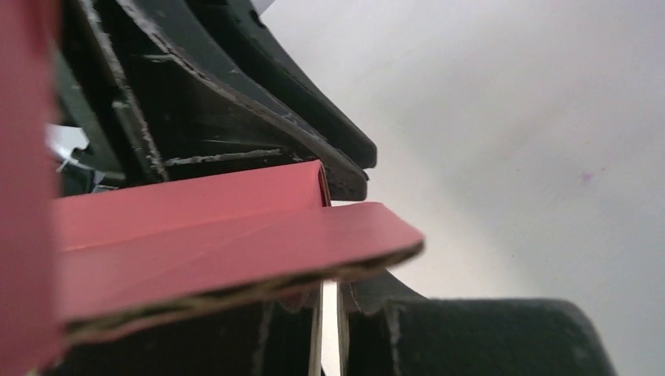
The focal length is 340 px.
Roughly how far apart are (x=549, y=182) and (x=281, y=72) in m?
0.219

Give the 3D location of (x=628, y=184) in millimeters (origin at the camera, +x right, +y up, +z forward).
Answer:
(199, 3, 227)

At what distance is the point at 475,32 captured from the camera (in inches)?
13.27

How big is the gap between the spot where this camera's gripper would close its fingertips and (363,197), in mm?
20

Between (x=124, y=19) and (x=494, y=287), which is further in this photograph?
(x=494, y=287)

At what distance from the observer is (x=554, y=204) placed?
0.246 meters

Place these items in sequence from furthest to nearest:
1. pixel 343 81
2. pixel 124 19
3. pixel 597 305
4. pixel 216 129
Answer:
pixel 343 81 > pixel 597 305 > pixel 216 129 > pixel 124 19

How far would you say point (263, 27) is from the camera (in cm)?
14.6

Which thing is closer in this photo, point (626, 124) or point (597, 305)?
point (597, 305)

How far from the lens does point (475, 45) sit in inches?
13.02

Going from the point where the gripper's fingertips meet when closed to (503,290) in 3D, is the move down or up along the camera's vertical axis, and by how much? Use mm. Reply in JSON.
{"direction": "down", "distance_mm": 57}

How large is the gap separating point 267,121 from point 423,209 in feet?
0.670

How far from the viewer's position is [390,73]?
0.374 metres

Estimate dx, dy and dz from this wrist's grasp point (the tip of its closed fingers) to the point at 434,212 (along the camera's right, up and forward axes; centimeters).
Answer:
(8.6, -0.4, 14.1)

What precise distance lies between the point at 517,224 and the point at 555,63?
0.145m

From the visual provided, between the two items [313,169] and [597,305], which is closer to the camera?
[313,169]

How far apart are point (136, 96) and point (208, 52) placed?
0.029 m

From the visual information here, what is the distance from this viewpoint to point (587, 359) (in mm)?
30

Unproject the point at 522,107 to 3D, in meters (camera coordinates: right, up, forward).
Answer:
(0.158, 0.068, 0.284)

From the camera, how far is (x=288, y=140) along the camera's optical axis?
0.431 ft

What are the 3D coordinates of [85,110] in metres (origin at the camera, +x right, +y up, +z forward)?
(-0.088, 0.027, 0.118)

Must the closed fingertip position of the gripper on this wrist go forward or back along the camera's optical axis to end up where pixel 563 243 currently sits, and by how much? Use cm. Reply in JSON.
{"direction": "forward", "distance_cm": 8.4}

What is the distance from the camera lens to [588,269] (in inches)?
8.72

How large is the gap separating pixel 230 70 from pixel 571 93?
0.272 meters

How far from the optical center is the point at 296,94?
0.144 m

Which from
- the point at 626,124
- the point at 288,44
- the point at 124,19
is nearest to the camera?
the point at 124,19

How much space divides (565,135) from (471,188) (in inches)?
3.11
